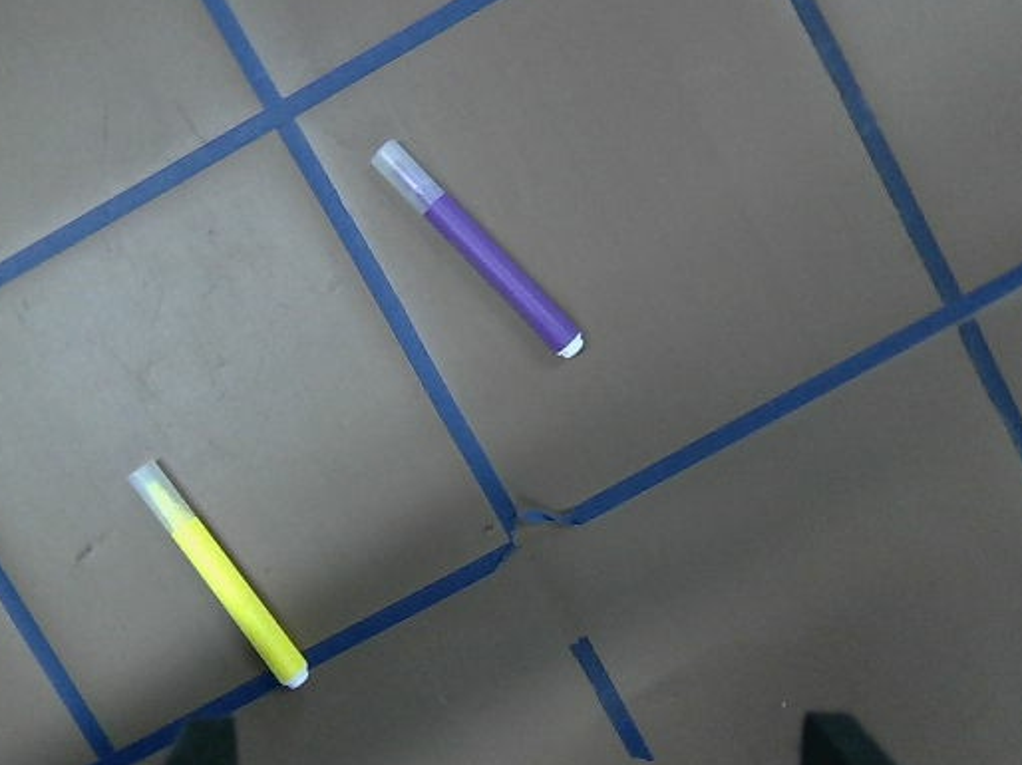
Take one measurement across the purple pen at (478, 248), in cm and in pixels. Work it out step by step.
Physical size ≈ 13.4 cm
Opposite edges: (380, 148), (579, 351)
Size in pixels = √((579 - 380)² + (351 - 148)²) = 284 px
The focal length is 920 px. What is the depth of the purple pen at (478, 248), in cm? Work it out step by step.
Depth = focal length · physical size / size in pixels = 920 · 13.4 / 284 = 43.4 cm
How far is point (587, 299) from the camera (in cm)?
44.4
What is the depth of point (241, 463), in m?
0.453
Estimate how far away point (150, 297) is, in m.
0.446
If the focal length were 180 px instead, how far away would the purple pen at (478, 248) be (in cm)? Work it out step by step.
Depth = focal length · physical size / size in pixels = 180 · 13.4 / 284 = 8.5 cm
